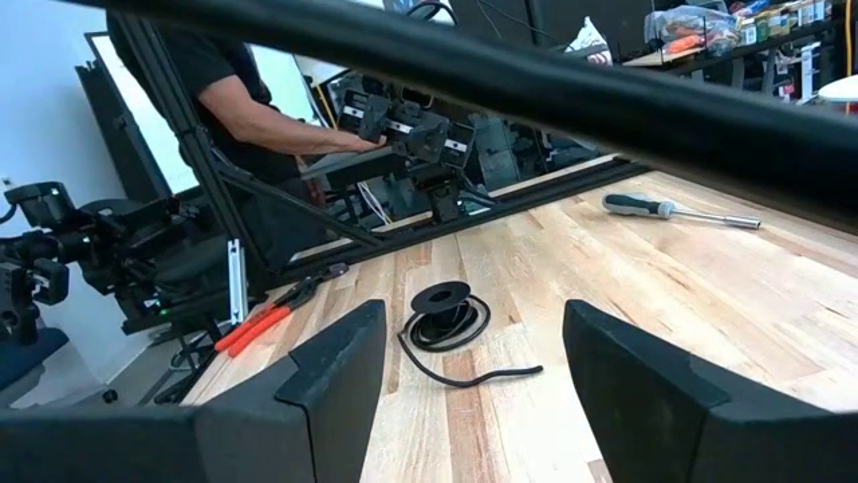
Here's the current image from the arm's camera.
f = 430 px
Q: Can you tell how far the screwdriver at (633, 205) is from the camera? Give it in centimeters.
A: 58.2 cm
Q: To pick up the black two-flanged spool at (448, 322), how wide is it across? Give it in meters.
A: 0.091 m
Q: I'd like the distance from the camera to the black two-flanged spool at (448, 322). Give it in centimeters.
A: 45.5 cm
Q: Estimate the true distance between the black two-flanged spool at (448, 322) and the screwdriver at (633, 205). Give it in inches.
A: 12.3 in
